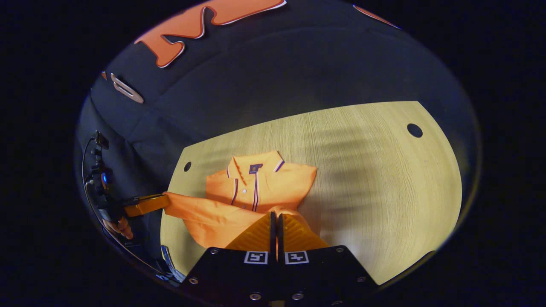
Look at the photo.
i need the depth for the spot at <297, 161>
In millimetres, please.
331 millimetres
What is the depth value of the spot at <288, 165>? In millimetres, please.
328 millimetres
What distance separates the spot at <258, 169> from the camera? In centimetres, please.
35.3 centimetres
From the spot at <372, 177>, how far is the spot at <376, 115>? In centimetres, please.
22.5 centimetres
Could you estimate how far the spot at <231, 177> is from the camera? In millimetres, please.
367 millimetres
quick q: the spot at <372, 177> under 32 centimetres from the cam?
yes
